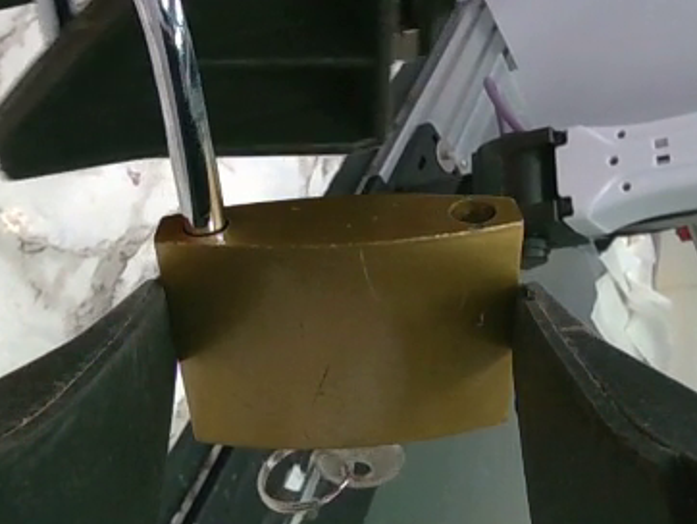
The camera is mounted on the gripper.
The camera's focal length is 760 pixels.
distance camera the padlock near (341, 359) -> Depth: 14.1 centimeters.
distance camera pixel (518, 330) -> Depth: 13.5 centimeters.
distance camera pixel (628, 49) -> Depth: 73.8 centimeters.
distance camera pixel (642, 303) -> Depth: 98.3 centimeters.
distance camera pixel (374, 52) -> Depth: 15.2 centimeters.
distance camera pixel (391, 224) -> Depth: 13.4 centimeters.
